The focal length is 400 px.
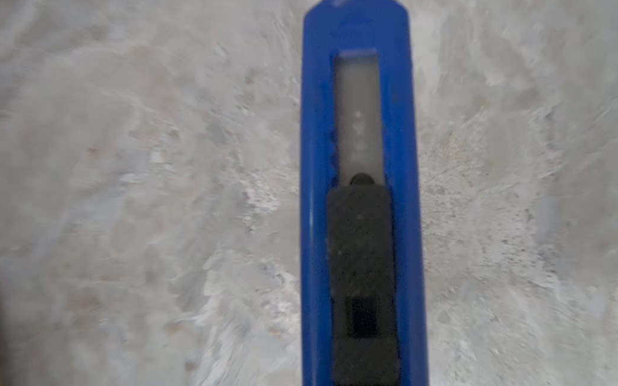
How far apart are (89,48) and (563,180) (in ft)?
0.744

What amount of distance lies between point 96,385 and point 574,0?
268mm

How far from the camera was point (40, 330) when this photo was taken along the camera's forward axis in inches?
7.55

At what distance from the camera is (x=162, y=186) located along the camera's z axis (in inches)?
7.60

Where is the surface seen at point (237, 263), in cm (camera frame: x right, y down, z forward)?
(-3.1, 3.0, 18.2)

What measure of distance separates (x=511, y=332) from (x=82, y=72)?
226 mm

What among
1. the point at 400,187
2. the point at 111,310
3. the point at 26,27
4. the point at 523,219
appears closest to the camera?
the point at 400,187

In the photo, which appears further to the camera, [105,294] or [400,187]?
[105,294]

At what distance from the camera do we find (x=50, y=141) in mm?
205

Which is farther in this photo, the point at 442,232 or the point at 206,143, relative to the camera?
the point at 206,143

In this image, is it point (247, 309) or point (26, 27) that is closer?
point (247, 309)

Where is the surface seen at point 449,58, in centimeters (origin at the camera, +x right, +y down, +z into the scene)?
(6.5, -5.7, 18.1)

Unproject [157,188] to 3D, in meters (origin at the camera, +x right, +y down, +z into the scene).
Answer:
(-0.068, -0.001, 0.193)

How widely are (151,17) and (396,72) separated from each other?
16.1 cm

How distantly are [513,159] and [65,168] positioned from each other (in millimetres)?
204

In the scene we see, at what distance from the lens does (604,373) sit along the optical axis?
150mm

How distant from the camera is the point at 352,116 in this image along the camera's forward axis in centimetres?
8.8

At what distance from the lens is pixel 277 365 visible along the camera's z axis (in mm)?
173

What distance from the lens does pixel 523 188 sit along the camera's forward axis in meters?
0.167

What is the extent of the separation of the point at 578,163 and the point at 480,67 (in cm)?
5.9

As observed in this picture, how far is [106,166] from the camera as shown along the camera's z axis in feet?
0.652

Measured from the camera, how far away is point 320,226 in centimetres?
8.1

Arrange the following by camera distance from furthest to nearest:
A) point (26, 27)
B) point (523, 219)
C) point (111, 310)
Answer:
point (26, 27)
point (111, 310)
point (523, 219)
